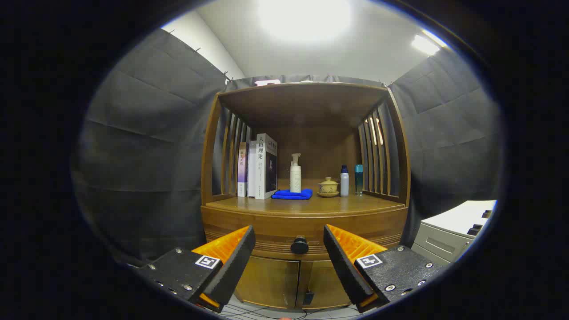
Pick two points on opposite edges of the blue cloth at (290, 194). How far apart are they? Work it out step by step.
Real size ≈ 14.0 cm
Endpoints: (273, 194), (312, 194)
Size in the image = 312 − 273 = 39 px
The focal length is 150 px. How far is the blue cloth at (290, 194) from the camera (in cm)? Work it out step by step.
Distance from the camera = focal length × real size ÷ size in the image = 150 × 14.0 ÷ 39 = 53.8 cm
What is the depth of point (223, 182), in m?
0.447
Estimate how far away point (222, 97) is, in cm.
38.9
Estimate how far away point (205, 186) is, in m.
0.346
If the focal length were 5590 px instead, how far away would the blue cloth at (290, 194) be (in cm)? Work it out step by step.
Distance from the camera = focal length × real size ÷ size in the image = 5590 × 14.0 ÷ 39 = 2006.7 cm
